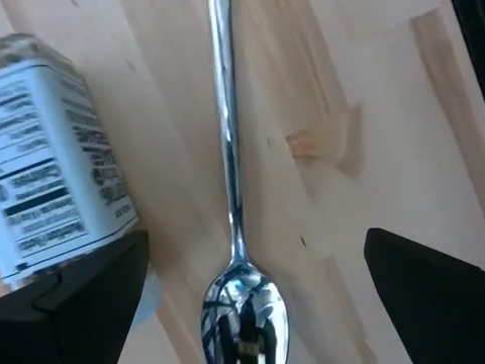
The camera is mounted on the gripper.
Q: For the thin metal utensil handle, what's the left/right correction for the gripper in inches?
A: 0.5 inches left.
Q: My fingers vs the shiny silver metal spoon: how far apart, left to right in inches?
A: 0.1 inches left.
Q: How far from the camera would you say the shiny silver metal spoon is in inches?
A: 5.9 inches.
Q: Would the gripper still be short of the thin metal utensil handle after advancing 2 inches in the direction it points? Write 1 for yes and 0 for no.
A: 1
